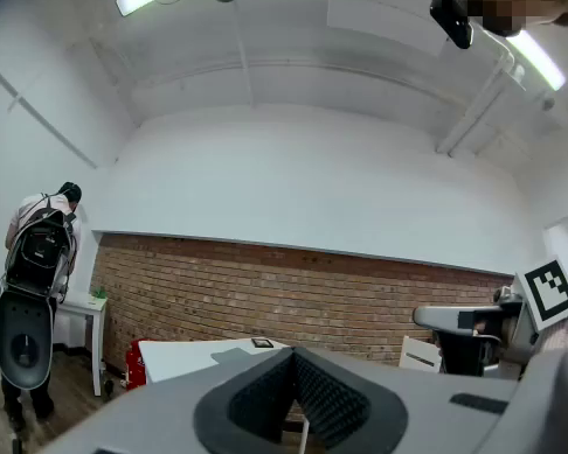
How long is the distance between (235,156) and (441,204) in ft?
6.399

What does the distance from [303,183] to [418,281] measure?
4.147 feet

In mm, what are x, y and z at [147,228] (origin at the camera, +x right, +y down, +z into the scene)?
(-1203, -26, 1361)

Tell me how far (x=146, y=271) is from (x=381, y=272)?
203.3cm

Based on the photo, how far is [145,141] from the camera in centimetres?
185.0

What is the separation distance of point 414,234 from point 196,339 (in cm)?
191.0

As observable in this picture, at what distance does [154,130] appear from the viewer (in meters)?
1.926

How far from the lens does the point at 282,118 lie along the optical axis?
1.777m

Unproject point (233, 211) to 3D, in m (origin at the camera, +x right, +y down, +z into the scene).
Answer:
(-0.394, -0.123, 1.362)

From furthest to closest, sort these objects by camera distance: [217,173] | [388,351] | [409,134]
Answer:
[409,134] > [217,173] > [388,351]

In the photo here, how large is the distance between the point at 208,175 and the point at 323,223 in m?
1.079

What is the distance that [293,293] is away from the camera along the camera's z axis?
122.3 cm

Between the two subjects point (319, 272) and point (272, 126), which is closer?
point (319, 272)

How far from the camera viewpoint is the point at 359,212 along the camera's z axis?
1311 millimetres

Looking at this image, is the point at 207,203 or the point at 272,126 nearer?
the point at 207,203

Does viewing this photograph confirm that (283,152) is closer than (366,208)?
No

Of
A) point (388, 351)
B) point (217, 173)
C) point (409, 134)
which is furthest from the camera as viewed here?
point (409, 134)

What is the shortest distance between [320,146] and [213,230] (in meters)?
1.199

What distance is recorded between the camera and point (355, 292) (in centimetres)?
120.1

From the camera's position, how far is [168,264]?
1.364 meters

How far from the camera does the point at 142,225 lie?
1.376m

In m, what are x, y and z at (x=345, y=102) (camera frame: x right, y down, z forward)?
(0.648, -1.390, 1.721)

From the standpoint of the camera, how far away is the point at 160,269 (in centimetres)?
135.0
